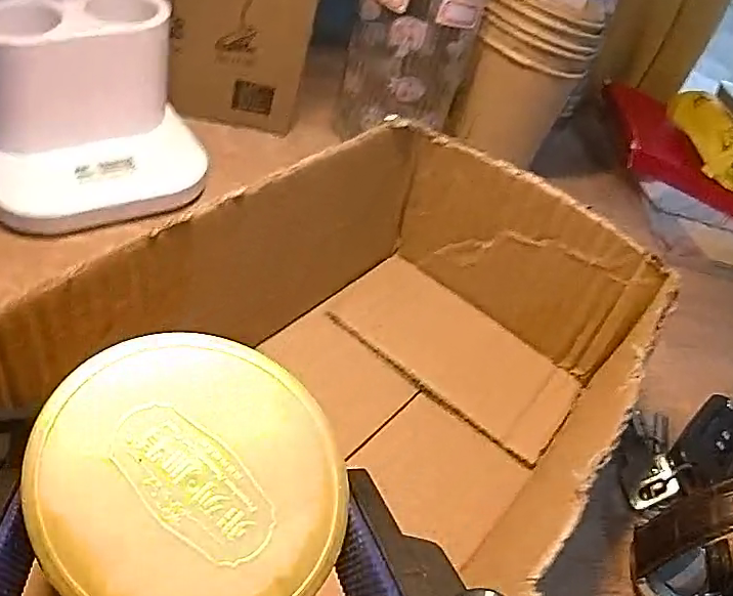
3D dist the cardboard box at (486, 220) to the spot at (170, 479)	7.6 in.
farther object (the cardboard box at (486, 220) | the gold-lidded tin at (186, 492))	The cardboard box.
far object the spot at (579, 369) vs the spot at (249, 291)	The spot at (579, 369).
the spot at (170, 479) z distance from camera	3.6 in.
nearest pick (the spot at (159, 368), the spot at (662, 442))	The spot at (159, 368).
the spot at (548, 494) distance from lens	6.6 in.
